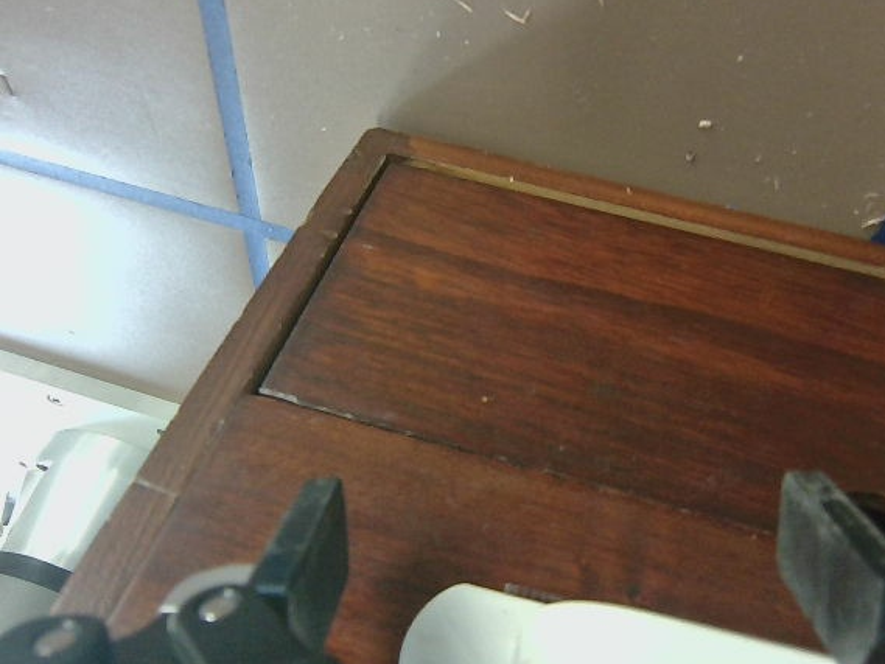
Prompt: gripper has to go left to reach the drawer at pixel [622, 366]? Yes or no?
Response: No.

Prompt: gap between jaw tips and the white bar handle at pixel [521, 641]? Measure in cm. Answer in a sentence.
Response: It's 3.5 centimeters.

